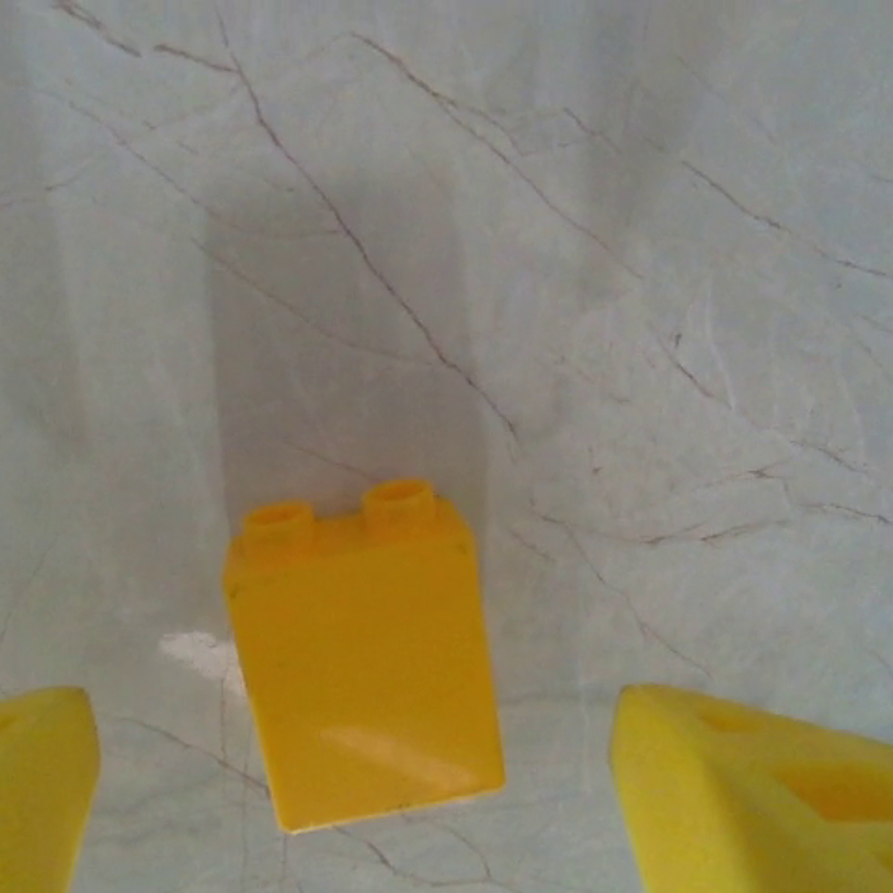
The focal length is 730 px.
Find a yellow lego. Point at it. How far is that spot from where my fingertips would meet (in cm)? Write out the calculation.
Where the fingertips would meet: pixel (352, 725), depth ≈ 9.3 cm
Yellow lego: pixel (354, 609), depth ≈ 9.2 cm
Forward = object depth − fingertip depth = 9.2 − 9.3 = -0.1 cm
Right of the fingertips ≈ 0.0 cm
Down from the fingertips ≈ -1.5 cm
Total distance = √(forward² + right² + down²) = √((-0.1)² + 0.0² + (-1.5)²) = 1.5 cm
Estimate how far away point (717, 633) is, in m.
0.114
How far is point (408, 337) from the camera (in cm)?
9.9
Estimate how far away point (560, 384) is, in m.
0.102
